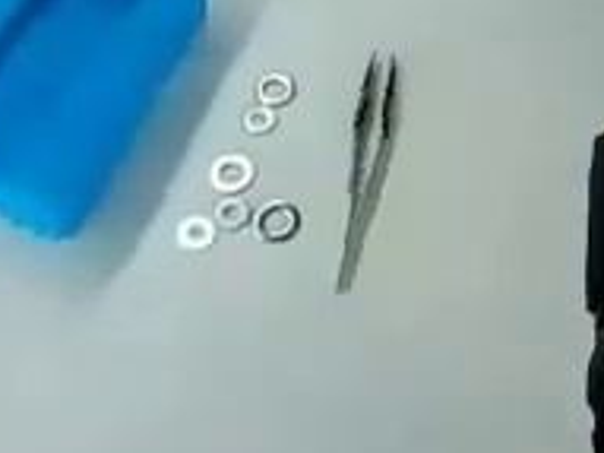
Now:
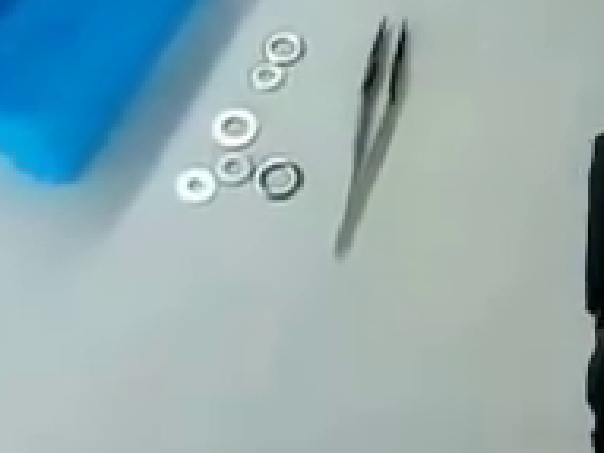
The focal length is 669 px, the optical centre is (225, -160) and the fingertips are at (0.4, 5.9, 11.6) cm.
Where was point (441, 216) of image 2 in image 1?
[438, 249]
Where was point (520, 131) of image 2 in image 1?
[512, 153]
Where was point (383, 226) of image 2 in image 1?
[381, 259]
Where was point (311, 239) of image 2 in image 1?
[311, 278]
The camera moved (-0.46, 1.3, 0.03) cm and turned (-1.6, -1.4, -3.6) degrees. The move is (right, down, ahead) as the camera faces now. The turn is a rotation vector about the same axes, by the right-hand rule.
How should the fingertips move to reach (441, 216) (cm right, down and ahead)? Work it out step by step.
In image 1: (438, 249)
Lens distortion: too large to triangulate
Depth ≈ 21.3 cm
Right of the camera ≈ 8.1 cm
Down from the camera ≈ 14.1 cm
Offset = (right, down, depth) - fingertips = (8.1, 14.1, 21.3) - (0.4, 5.9, 11.6) = (7.7, 8.2, 9.7) cm
Is that point where the fingertips would close? no
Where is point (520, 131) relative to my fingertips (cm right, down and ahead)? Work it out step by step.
In image 1: (512, 153)
Lens distortion: too large to triangulate
Depth ≈ 23.9 cm
Right of the camera ≈ 12.2 cm
Down from the camera ≈ 12.1 cm
Offset = (right, down, depth) - fingertips = (12.2, 12.1, 23.9) - (0.4, 5.9, 11.6) = (11.8, 6.2, 12.3) cm
Is that point where the fingertips would close? no
